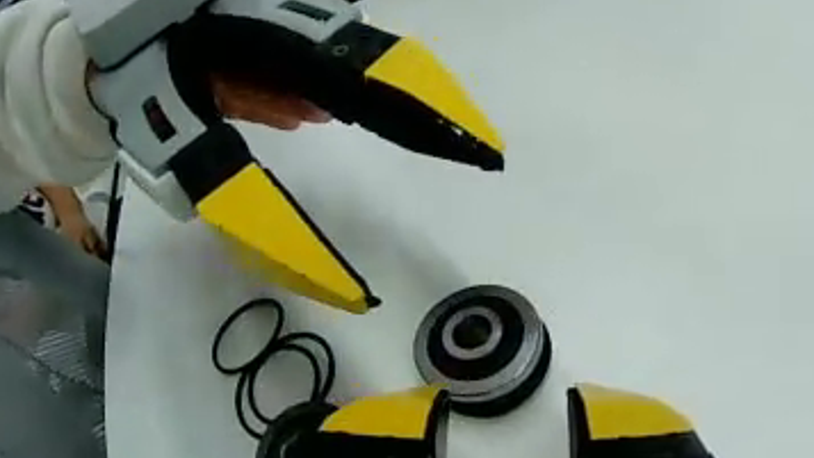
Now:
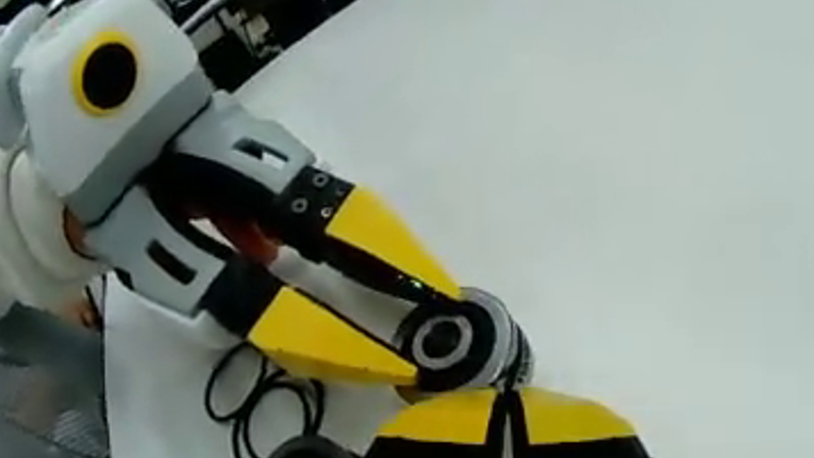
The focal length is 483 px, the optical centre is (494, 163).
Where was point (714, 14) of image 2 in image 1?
[761, 53]
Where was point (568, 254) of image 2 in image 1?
[595, 262]
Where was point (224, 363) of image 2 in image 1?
[237, 315]
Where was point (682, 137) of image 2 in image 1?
[716, 169]
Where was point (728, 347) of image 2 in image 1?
[732, 373]
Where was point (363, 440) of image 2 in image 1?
hidden
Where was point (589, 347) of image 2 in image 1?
[604, 353]
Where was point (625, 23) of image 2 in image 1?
[675, 47]
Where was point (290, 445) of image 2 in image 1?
[298, 409]
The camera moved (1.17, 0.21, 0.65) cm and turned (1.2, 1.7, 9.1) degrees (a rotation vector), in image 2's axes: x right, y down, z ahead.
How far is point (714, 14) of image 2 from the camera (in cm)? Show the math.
Match in image 1: (761, 53)
Lens distortion: too large to triangulate
Depth by eye ≈ 24.7 cm
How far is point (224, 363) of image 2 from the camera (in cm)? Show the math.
Match in image 1: (237, 315)
Lens distortion: too large to triangulate
Depth by eye ≈ 18.6 cm
